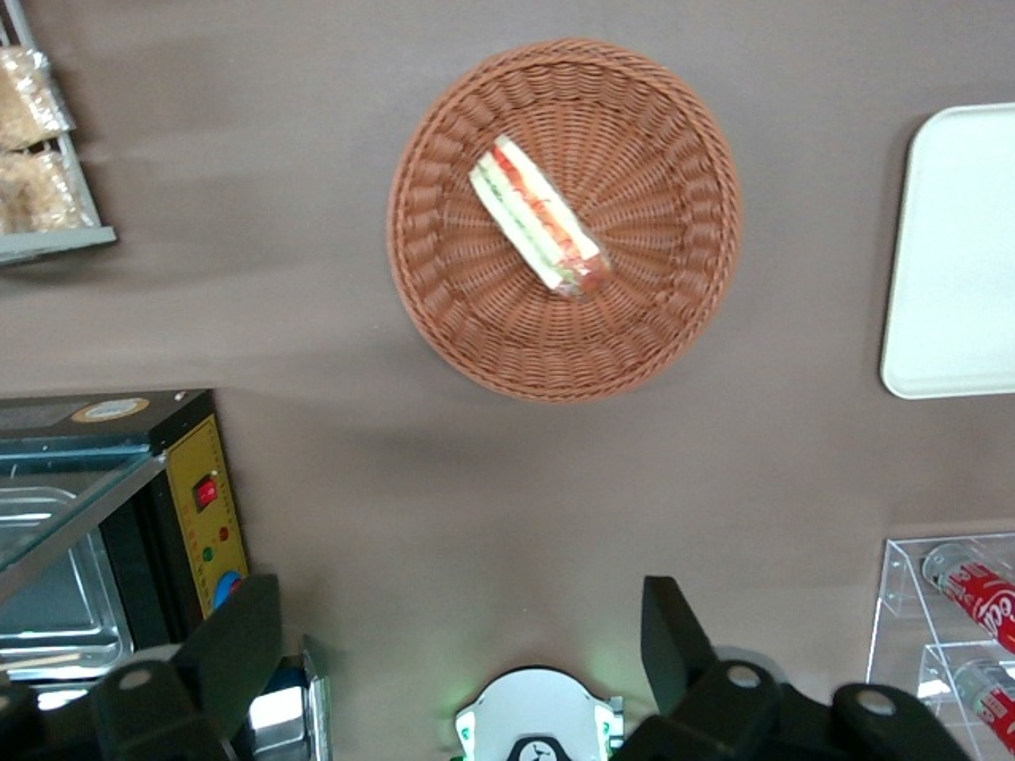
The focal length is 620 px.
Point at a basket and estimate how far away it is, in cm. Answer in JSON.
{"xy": [666, 300], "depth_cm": 56.2}
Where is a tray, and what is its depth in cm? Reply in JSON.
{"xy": [958, 252], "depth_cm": 57.1}
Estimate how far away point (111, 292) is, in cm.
58.0
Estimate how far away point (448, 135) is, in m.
0.505
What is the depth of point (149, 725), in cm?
9.2
